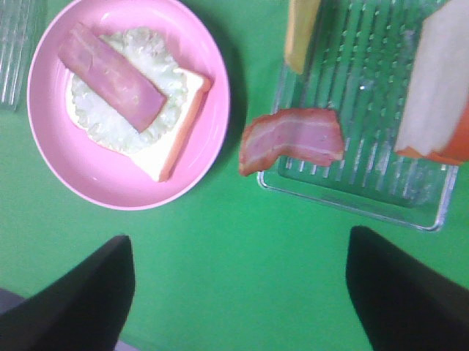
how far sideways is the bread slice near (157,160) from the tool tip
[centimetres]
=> Left by 6.7 cm
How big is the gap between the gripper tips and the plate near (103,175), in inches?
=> 11.1 in
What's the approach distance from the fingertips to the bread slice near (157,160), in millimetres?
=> 215 mm
